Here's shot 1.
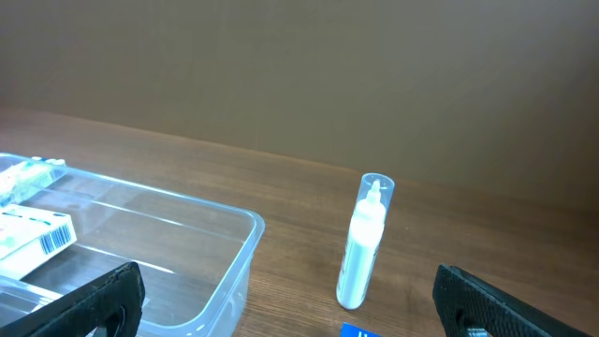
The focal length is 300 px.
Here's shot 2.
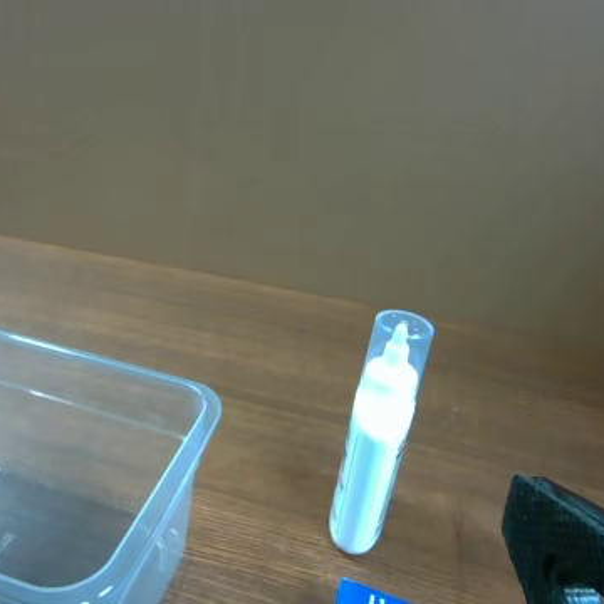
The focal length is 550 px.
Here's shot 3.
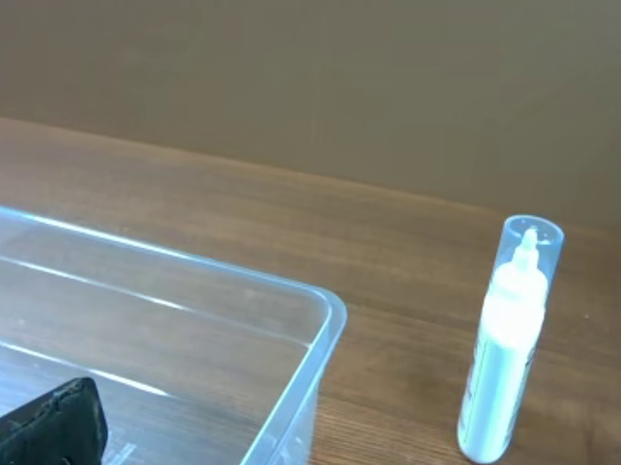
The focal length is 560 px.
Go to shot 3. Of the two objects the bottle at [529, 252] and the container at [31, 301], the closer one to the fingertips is the bottle.
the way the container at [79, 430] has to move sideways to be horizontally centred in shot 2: right.
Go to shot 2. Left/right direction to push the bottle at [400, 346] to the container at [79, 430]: left.
